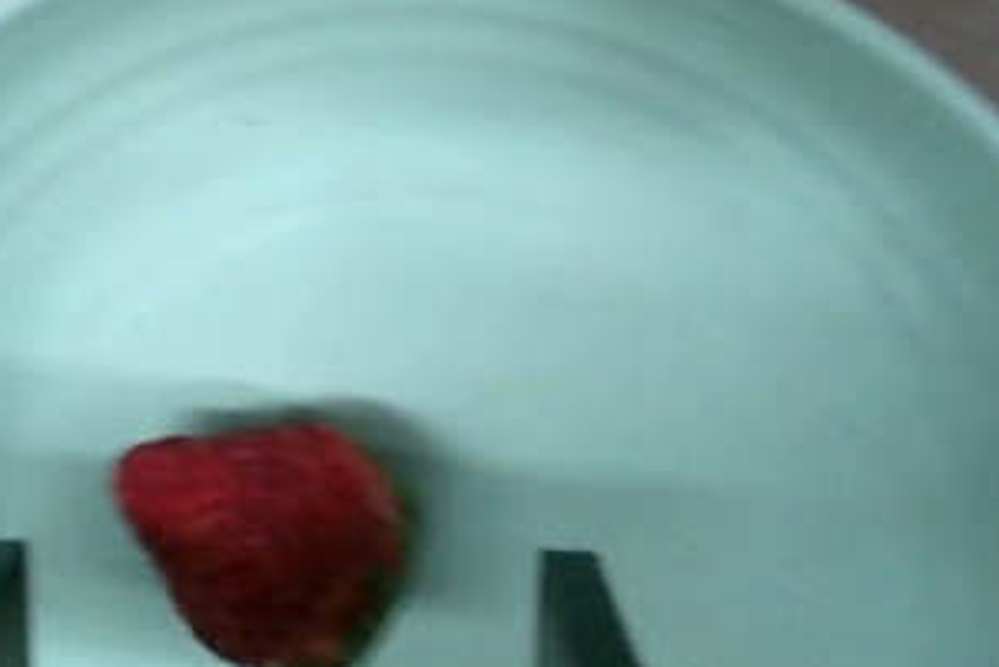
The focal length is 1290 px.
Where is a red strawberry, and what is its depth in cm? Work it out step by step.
Location: (273, 532)
Opposite edges: (160, 569), (406, 530)
Span in the image = sqrt((406 - 160)^2 + (569 - 530)^2) = 249 px
True span ≈ 3.3 cm
Distance from the camera = focal length * true span / span in the image = 1290 * 3.3 / 249 = 17.1 cm
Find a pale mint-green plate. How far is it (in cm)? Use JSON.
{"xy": [718, 303], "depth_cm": 17.1}
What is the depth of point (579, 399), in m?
0.175
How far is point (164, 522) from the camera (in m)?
0.166
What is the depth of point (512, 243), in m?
0.172
